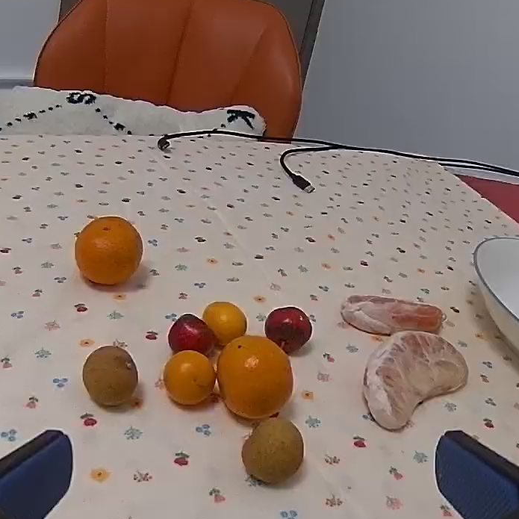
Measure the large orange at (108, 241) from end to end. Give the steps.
Actual size ~ 4.1 cm
Edge pixels: (108, 216), (108, 284)
Size in pixels = 284 - 216 = 68 px
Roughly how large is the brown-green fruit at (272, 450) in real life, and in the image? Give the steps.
Actual size ~ 2.9 cm
Edge pixels: (272, 417), (272, 483)
Size in pixels = 483 - 417 = 66 px
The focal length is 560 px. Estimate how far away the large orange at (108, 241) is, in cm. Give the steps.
Depth = focal length * actual size / size in pixels = 560 * 4.1 / 68 = 33.8 cm
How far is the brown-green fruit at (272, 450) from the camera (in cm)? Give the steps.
Depth = focal length * actual size / size in pixels = 560 * 2.9 / 66 = 24.6 cm
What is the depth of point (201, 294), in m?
0.350
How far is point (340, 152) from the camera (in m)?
0.695
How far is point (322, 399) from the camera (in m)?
0.293
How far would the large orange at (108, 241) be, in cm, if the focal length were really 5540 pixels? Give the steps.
Depth = focal length * actual size / size in pixels = 5540 * 4.1 / 68 = 334.0 cm
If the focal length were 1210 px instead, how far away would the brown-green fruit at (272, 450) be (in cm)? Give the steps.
Depth = focal length * actual size / size in pixels = 1210 * 2.9 / 66 = 53.2 cm
